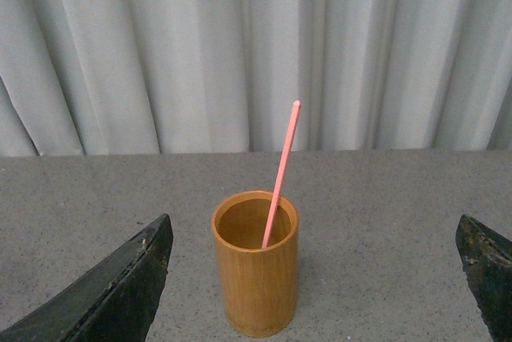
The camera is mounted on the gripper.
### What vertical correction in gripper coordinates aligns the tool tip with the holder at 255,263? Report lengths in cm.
The up/down move of the end effector in its own frame that lines it up with the holder at 255,263 is 16.4 cm down.

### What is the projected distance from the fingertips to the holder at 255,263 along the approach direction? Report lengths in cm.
Around 12.8 cm to go.

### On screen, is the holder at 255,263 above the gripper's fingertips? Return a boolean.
False.

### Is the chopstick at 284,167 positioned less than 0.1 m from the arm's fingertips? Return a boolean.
False

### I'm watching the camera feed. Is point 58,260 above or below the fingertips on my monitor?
In the image, point 58,260 is below the fingertips.

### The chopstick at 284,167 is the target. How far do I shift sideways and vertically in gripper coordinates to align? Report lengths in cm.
It's 0.4 cm left and 11.9 cm down in the gripper's frame.

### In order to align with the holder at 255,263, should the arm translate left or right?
Pretty sure it's left.

